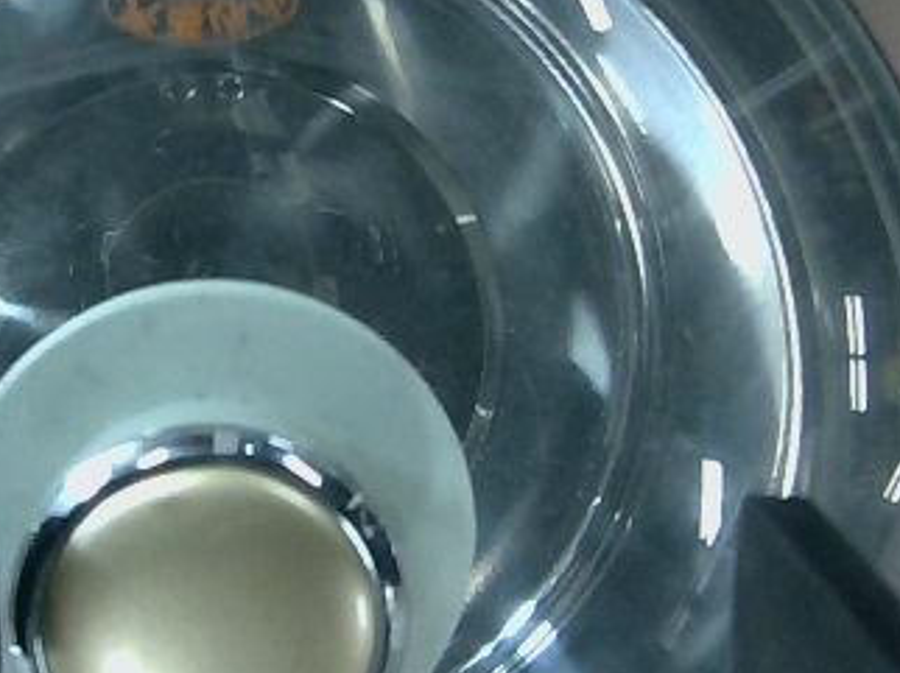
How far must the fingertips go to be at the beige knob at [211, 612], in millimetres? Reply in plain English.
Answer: Estimated at 25 mm.
